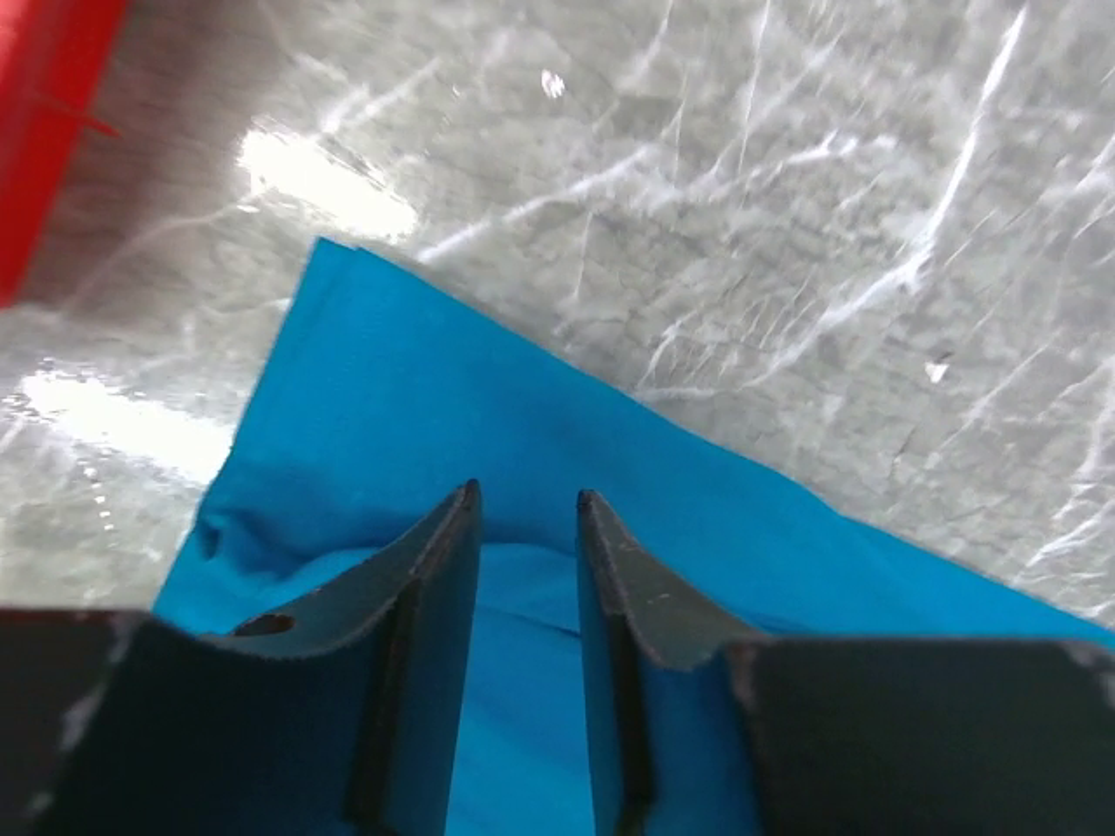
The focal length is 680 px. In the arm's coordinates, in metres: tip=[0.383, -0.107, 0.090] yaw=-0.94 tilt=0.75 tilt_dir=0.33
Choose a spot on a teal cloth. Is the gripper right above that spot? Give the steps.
Teal cloth: pixel (396, 396)
Going straight down, the gripper lands at: (475, 438)
Offset right in the picture ≈ -0.025 m
Offset up in the picture ≈ 0.015 m
Picture right, in the arm's axes = (cos(yaw), sin(yaw)) = (cos(-0.94), sin(-0.94)) = (0.590, -0.808)
Picture up, in the arm's axes = (-sin(yaw), cos(yaw)) = (0.808, 0.590)
Move = offset right · picture right + offset up · picture up = -0.025 · (0.590, -0.808) + 0.015 · (0.808, 0.590) = (-0.003, 0.029) m
Goal = tip + move = (0.383, -0.107) + (-0.003, 0.029) = (0.380, -0.078) m
Distance to move = √((-0.003)² + 0.029²) = 0.029 m
Lined up (within 0.02 m)? 0.029 ≥ 0.02, so no
